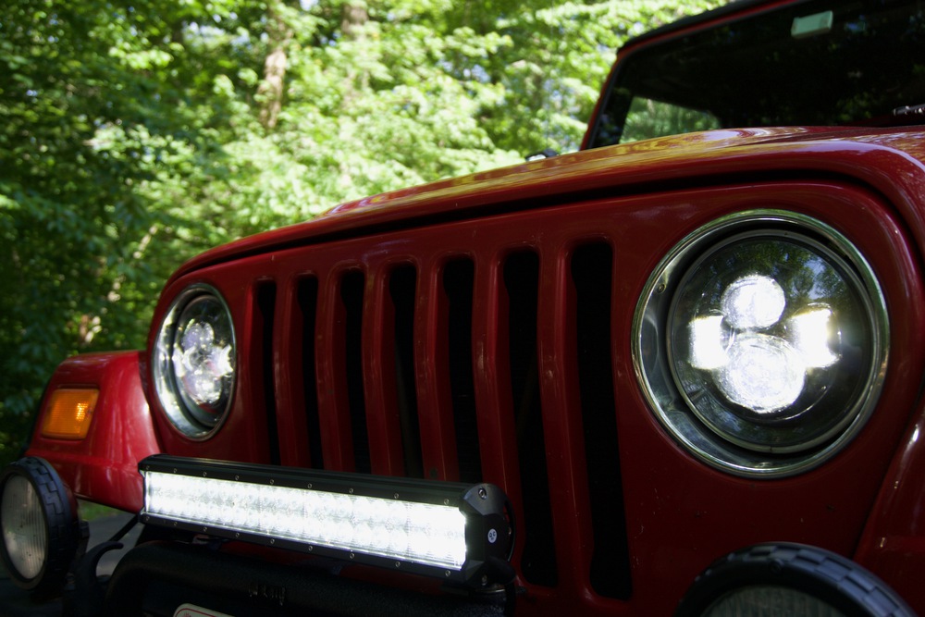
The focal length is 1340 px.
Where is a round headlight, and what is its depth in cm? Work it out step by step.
Pixel: (763, 341)
Edge pixels: (752, 473), (772, 212)
Size in the image = √((772 − 752)² + (473 − 212)²) = 262 px
True size ≈ 20.5 cm
Depth = focal length × true size ÷ size in the image = 1340 × 20.5 ÷ 262 = 104.8 cm
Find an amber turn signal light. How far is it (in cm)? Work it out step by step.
Pixel: (69, 413)
Edge pixels: (48, 437), (92, 388)
Size in the image = √((92 − 48)² + (437 − 388)²) = 66 px
True size ≈ 7.8 cm
Depth = focal length × true size ÷ size in the image = 1340 × 7.8 ÷ 66 = 158.4 cm
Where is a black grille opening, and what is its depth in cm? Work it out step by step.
Pixel: (599, 418)
Edge pixels: (588, 246), (613, 596)
Size in the image = √((613 − 588)² + (596 − 246)²) = 351 px
True size ≈ 30.8 cm
Depth = focal length × true size ÷ size in the image = 1340 × 30.8 ÷ 351 = 117.6 cm
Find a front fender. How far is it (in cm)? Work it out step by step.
Pixel: (104, 433)
Edge pixels: (101, 353), (104, 503)
Size in the image = √((104 − 101)² + (503 − 353)²) = 150 px
True size ≈ 17.3 cm
Depth = focal length × true size ÷ size in the image = 1340 × 17.3 ÷ 150 = 154.5 cm
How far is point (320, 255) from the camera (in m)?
1.37
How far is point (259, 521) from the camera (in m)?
1.26
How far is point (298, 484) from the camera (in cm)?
122.8
